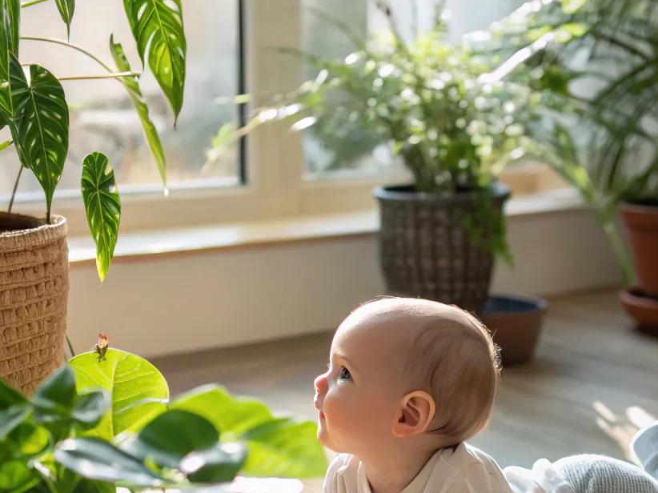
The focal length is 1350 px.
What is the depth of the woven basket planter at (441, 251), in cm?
296.1
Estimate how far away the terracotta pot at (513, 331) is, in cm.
292.8
